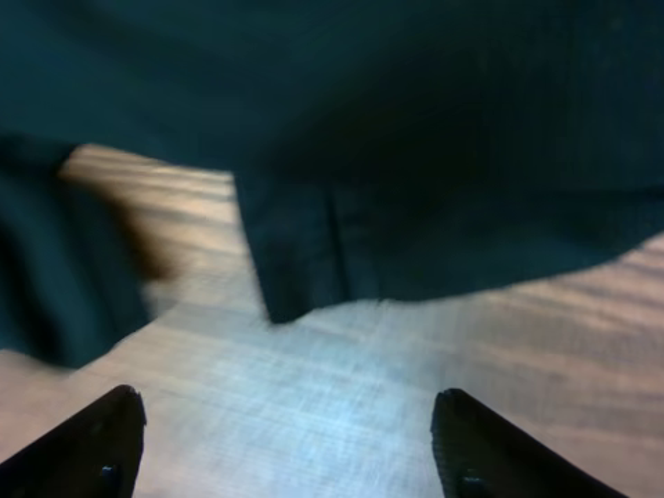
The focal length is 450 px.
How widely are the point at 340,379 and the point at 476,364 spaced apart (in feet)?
0.15

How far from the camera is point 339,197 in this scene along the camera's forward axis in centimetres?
14.1

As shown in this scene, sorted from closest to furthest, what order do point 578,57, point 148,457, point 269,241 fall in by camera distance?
point 578,57, point 269,241, point 148,457

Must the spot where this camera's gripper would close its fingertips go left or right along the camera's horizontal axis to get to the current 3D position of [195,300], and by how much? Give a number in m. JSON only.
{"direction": "left", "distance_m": 0.041}

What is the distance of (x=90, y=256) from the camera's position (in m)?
0.14

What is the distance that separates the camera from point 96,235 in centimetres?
14.1

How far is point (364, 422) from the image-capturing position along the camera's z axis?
16.7 centimetres

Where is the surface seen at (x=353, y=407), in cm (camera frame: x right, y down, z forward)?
(0.7, 5.8, 16.6)

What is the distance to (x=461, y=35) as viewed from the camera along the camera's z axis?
0.411ft

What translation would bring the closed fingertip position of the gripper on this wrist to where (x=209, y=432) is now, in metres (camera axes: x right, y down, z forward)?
(-0.040, 0.040, 0.082)

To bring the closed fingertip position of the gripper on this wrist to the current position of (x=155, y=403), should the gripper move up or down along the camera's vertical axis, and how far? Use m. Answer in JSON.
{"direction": "down", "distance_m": 0.029}

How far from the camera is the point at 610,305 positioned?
14.7cm

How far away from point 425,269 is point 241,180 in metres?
0.07

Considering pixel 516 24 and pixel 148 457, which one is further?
pixel 148 457

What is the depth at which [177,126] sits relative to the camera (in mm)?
141

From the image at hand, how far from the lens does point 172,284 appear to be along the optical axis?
0.16 metres

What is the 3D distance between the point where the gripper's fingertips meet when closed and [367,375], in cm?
7.2

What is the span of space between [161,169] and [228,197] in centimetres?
2.7

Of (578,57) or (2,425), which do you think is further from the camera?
(2,425)

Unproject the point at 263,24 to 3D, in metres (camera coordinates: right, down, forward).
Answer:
(-0.020, -0.066, 0.129)

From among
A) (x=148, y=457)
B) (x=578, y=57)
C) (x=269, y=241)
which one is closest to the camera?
(x=578, y=57)

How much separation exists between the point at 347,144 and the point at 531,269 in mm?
66

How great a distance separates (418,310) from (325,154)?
0.199ft

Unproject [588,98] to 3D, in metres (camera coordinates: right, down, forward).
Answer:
(0.067, -0.040, 0.125)

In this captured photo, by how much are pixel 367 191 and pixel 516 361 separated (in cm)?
7.6

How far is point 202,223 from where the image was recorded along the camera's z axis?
0.16m
